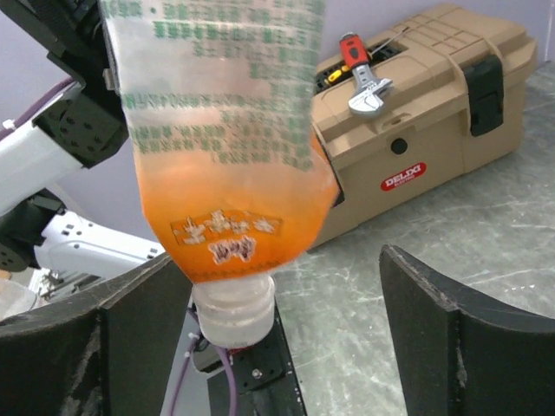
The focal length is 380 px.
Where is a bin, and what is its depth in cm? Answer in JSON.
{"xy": [457, 64], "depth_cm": 49.8}
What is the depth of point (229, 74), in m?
0.068
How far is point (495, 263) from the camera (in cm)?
50.9
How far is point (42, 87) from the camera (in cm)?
58.9
